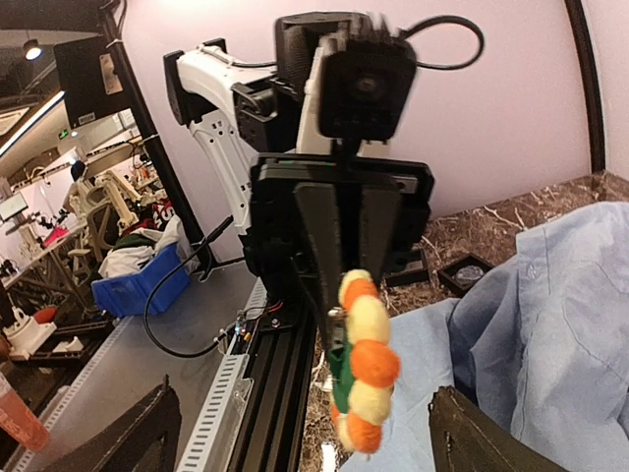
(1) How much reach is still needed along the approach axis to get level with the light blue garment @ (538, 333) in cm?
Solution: 8.2 centimetres.
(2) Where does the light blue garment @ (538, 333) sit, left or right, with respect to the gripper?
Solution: Right.
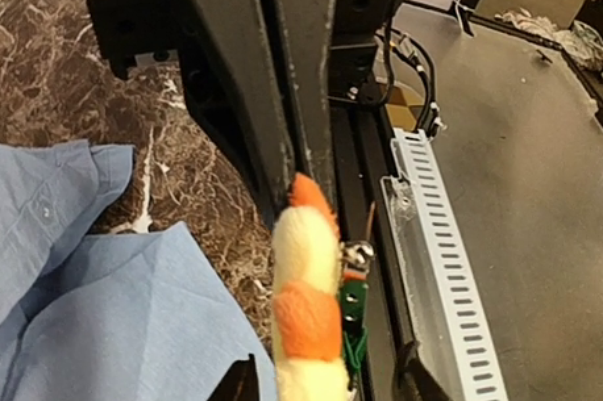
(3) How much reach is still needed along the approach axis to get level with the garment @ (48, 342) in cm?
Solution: 7.5 centimetres.
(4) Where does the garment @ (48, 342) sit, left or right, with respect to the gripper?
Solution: Left.
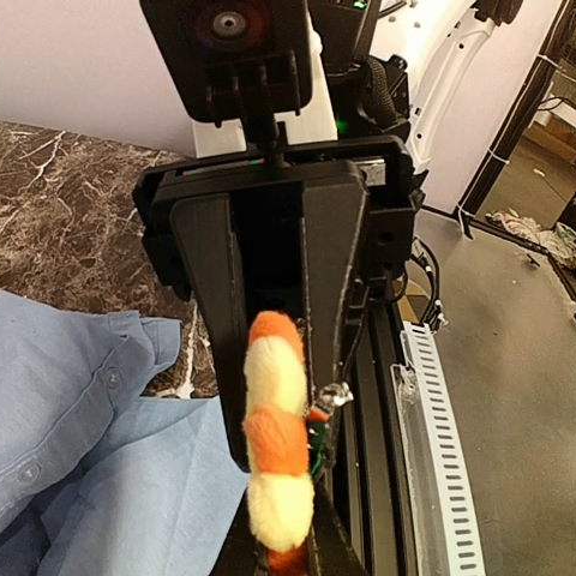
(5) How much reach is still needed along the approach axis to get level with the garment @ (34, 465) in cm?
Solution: 5.2 centimetres.
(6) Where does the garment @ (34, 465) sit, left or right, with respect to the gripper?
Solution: Left.
